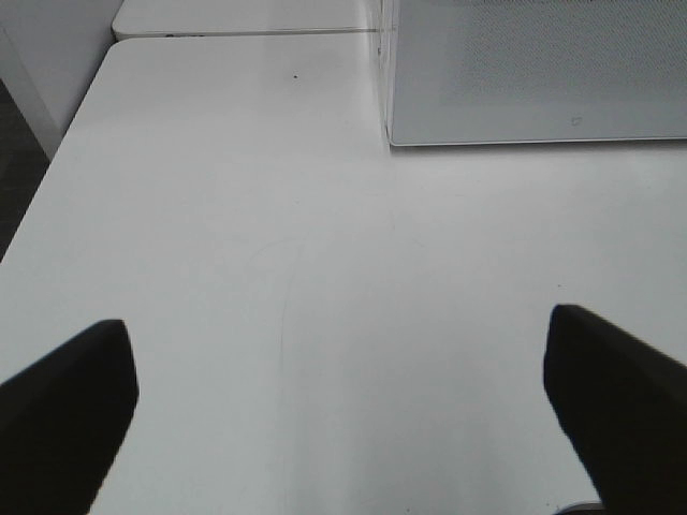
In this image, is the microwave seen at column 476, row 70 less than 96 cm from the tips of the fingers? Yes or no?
yes

